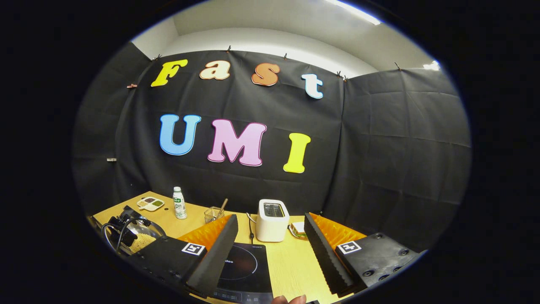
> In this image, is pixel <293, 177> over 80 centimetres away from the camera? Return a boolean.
true
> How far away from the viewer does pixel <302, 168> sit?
97.8 centimetres
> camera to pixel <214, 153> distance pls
86.5 centimetres
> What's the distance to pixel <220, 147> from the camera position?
86.9 centimetres
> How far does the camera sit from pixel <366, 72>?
110.9 centimetres
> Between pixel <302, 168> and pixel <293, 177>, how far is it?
9.9 centimetres
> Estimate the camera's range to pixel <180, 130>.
77.8 centimetres
